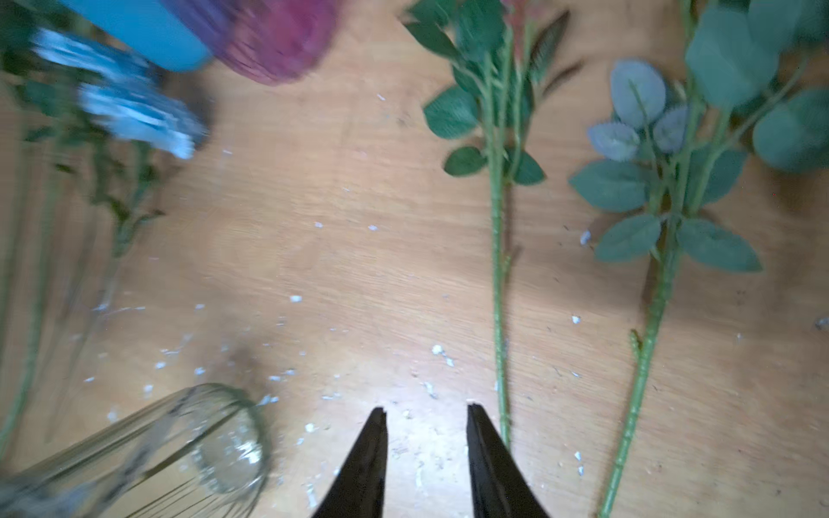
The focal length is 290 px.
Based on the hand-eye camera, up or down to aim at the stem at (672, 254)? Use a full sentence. To be aimed dead at the stem at (672, 254), I should move in my camera view up.
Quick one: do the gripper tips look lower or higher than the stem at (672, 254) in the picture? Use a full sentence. In the picture, the gripper tips appear lower than the stem at (672, 254).
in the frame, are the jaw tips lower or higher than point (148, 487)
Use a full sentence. In the frame, the jaw tips appear higher than point (148, 487).
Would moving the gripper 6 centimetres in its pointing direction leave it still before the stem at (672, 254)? yes
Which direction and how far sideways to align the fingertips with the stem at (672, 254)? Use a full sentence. The horizontal offset in the image from the tool tip to the stem at (672, 254) is 13.0 centimetres right.
